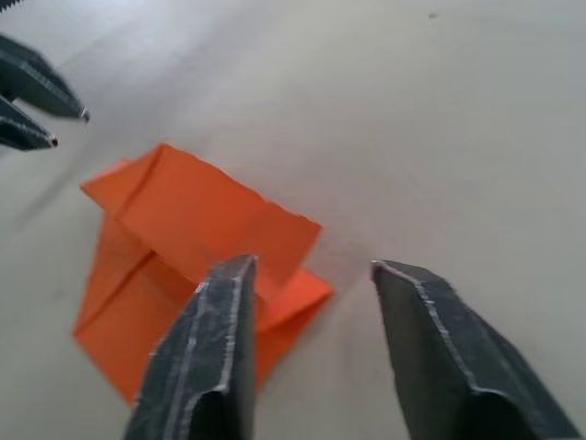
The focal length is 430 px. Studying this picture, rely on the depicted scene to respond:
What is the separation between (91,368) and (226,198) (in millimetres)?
83

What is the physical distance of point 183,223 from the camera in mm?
157

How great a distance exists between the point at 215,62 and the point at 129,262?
0.148 metres

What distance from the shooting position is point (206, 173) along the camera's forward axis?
0.174 m

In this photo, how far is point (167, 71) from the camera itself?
281 mm

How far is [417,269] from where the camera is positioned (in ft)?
0.305

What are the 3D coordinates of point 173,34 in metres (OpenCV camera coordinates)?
(-0.088, -0.137, 0.314)

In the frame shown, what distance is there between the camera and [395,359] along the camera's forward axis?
8.7cm

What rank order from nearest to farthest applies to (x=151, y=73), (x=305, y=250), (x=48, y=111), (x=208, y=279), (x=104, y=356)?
(x=208, y=279) → (x=305, y=250) → (x=104, y=356) → (x=48, y=111) → (x=151, y=73)

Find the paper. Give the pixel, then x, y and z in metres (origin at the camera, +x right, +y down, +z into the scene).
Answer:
(190, 221), at (-0.037, 0.001, 0.156)

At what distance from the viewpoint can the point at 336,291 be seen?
0.477 feet

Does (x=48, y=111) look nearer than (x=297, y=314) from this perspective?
No

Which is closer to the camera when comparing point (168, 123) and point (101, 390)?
point (101, 390)

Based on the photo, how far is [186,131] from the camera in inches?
9.15

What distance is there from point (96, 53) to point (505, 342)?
0.363 metres

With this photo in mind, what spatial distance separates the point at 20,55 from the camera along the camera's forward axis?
19.9 centimetres

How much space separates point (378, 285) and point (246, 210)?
6.3cm

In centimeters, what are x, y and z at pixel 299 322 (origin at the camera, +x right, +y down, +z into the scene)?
(0.2, 3.3, 14.1)
